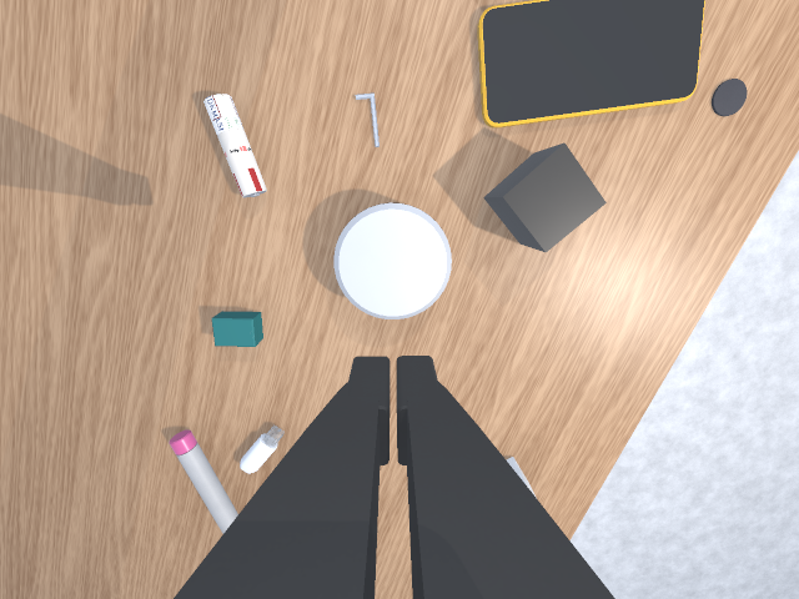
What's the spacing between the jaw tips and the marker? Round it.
31 cm

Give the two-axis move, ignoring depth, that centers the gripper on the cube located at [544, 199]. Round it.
right: 10 cm / up: 5 cm

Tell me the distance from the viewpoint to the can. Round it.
24 cm

